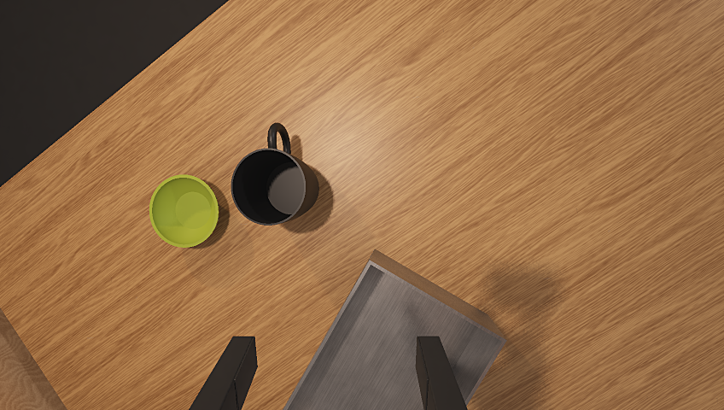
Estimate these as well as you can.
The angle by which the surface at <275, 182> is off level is 0 degrees.
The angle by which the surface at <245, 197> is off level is 88 degrees.
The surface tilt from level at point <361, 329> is 0 degrees.
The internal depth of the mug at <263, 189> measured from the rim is 9 cm.
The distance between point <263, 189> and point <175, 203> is 13 cm.
